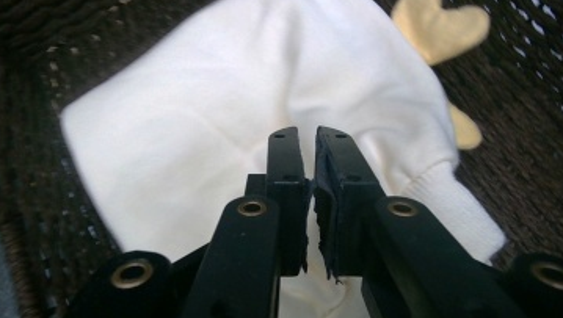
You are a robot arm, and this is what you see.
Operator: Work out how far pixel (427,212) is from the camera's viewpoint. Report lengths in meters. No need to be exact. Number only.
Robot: 0.08
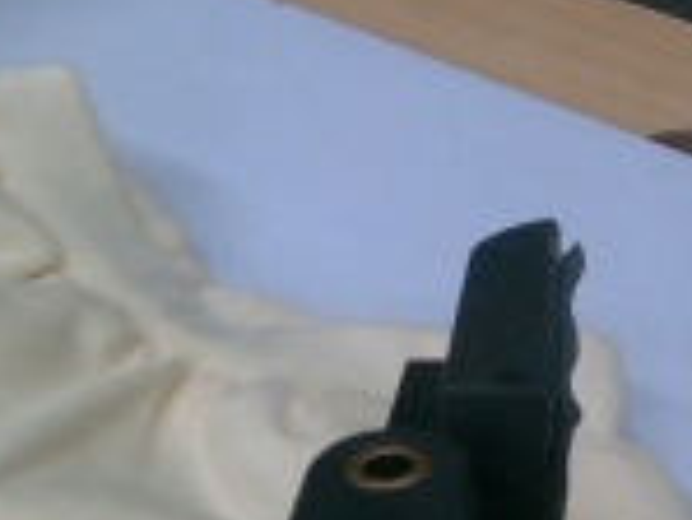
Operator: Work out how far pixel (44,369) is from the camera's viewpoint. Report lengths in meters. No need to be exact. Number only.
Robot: 0.23
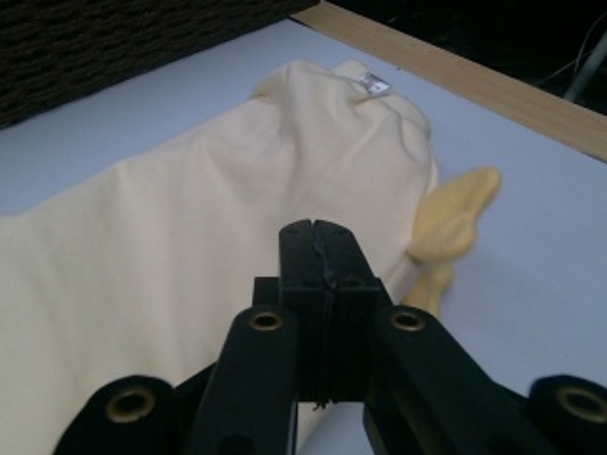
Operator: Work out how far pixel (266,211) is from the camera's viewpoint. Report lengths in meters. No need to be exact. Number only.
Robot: 0.19
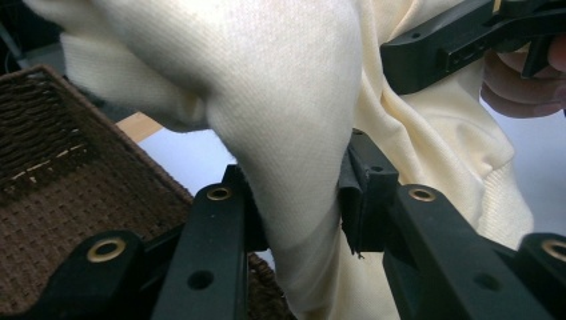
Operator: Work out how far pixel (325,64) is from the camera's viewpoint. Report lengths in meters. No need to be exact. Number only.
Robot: 0.07
